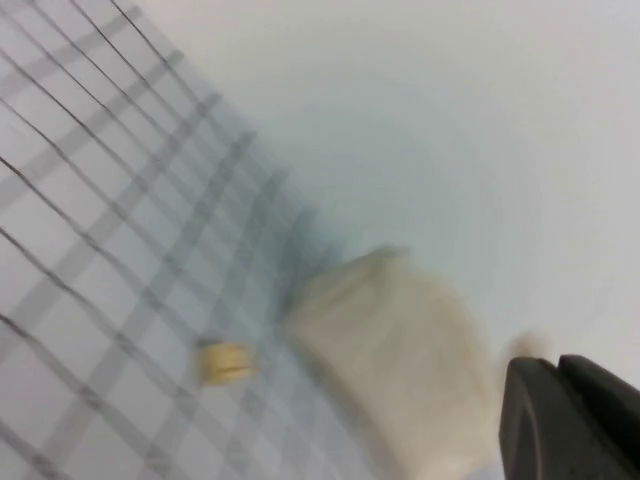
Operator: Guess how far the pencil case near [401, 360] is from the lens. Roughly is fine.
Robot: 0.46m
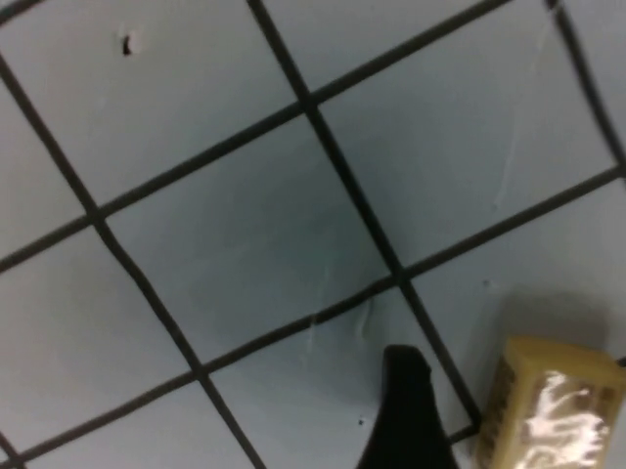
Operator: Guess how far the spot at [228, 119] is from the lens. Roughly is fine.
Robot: 0.13m
